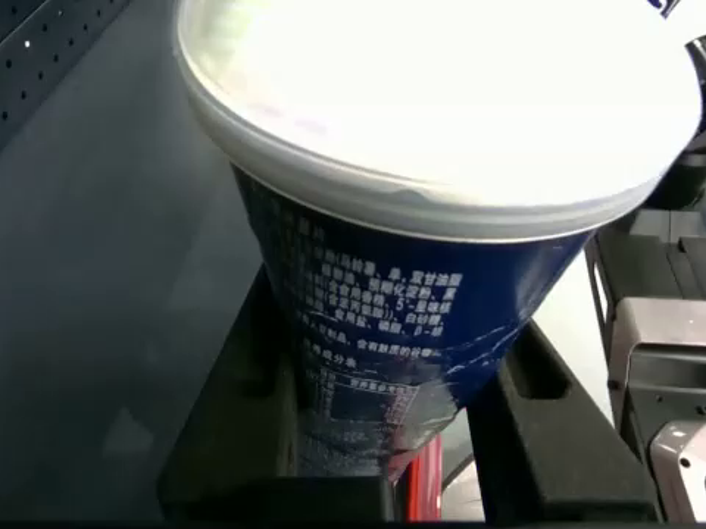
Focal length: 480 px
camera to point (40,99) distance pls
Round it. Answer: 14 in
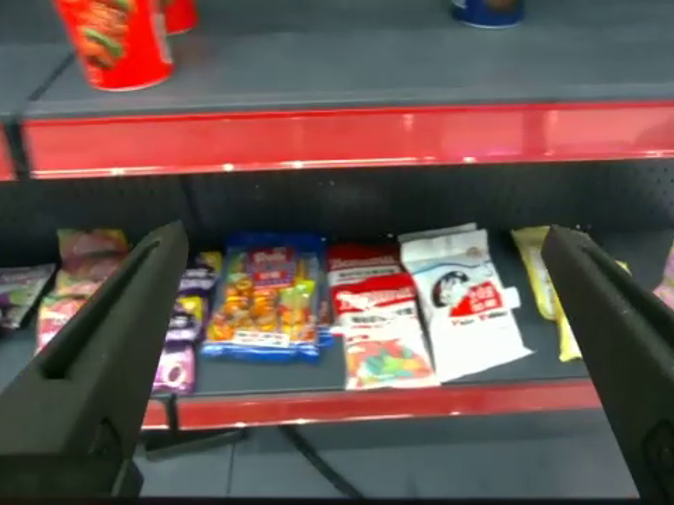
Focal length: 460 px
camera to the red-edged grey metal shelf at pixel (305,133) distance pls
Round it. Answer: 13 in
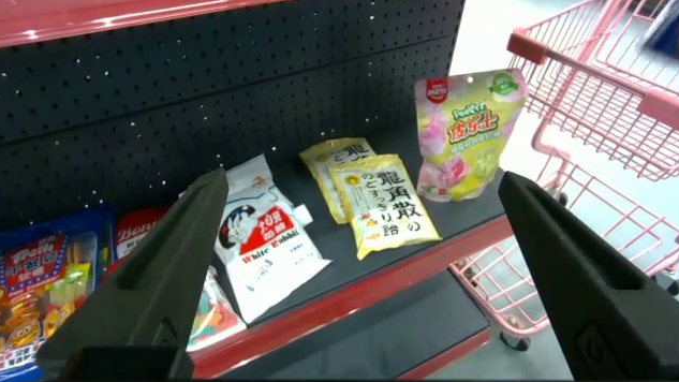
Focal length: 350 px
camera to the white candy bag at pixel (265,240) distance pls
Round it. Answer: 19 in
